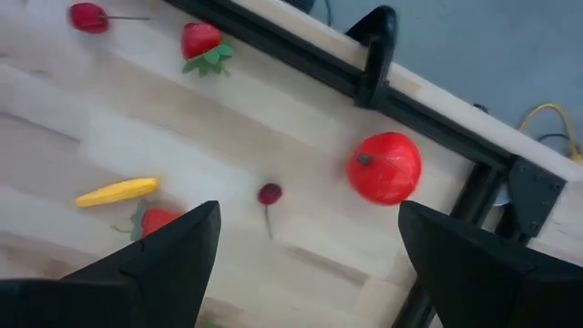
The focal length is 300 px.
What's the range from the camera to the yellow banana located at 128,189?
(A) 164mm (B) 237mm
B

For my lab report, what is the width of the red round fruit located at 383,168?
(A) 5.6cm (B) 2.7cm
A

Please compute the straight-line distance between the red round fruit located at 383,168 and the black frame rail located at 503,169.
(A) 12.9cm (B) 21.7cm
A

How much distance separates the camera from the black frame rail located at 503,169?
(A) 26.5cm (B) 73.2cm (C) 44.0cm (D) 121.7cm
A

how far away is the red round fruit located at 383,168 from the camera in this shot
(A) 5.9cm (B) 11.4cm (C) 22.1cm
C

